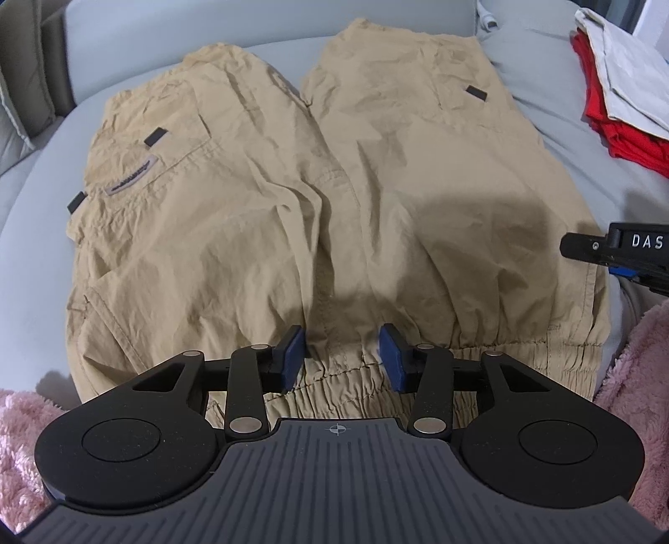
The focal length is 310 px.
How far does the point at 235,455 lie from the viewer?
4.9cm

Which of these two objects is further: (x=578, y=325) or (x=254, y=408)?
(x=578, y=325)

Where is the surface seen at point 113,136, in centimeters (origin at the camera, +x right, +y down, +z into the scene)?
(-29.9, -16.2, 30.2)

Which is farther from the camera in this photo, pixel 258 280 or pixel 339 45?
pixel 339 45

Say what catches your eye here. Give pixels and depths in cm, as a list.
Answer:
- elastic waistband (360, 377): 15.6 cm

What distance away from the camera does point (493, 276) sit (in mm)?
172

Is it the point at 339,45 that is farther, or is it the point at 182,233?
the point at 339,45

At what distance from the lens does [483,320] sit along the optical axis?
0.533ft

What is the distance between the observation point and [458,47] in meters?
0.39

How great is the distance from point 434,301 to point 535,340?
0.229 ft

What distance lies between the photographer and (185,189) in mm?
232

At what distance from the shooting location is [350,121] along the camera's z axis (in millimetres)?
283

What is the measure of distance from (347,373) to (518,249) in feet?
0.46

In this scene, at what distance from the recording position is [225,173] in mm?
244

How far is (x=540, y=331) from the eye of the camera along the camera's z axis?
0.16 metres

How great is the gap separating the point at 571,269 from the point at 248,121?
30.6 centimetres

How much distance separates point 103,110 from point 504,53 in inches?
26.52

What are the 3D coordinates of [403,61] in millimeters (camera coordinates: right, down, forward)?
(83, -266, 351)
